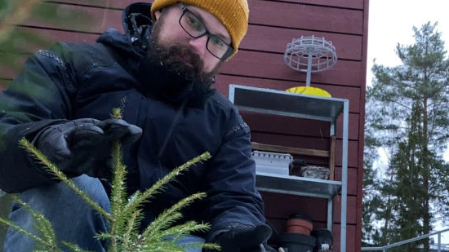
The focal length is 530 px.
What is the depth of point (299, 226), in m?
3.490
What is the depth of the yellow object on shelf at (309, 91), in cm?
353.3
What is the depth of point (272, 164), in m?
3.490
